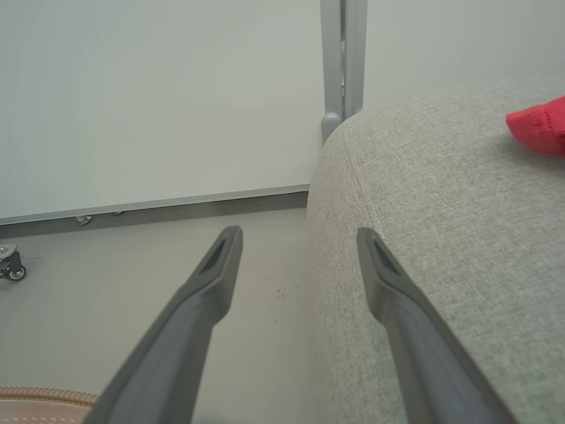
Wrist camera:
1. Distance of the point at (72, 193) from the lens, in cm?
~67.8 centimetres
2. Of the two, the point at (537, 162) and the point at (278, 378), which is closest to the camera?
The point at (537, 162)
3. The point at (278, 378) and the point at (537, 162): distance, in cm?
~40.4 centimetres
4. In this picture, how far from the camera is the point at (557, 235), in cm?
~11.1 centimetres
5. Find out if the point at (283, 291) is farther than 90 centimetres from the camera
Nope
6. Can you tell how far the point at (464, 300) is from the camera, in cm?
~11.0 centimetres
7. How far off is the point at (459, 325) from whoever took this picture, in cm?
~10.5 centimetres
